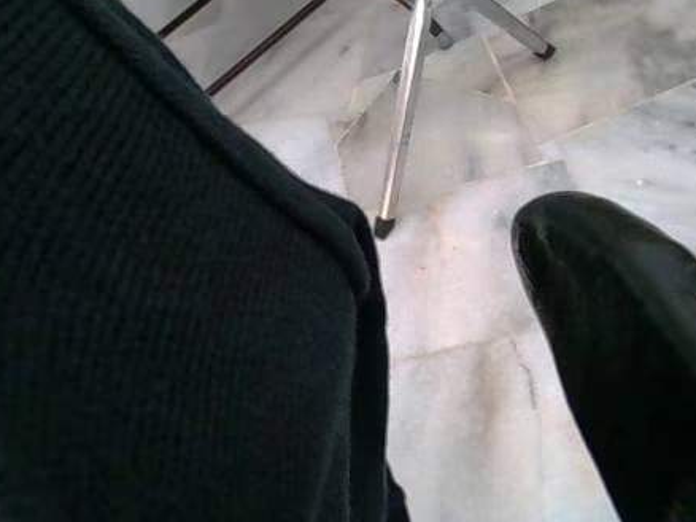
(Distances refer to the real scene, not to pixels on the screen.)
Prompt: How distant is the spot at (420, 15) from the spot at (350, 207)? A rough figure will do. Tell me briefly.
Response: Just about 79 centimetres.

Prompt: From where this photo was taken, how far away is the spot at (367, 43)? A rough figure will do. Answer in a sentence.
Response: I'd estimate 119 centimetres.

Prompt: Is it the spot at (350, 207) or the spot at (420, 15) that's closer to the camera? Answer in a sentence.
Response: That would be the spot at (350, 207).

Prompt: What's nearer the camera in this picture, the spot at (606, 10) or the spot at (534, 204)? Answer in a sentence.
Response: The spot at (534, 204) is nearer the lens.

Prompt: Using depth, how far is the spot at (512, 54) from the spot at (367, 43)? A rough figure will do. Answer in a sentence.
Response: I'd say 27 centimetres.

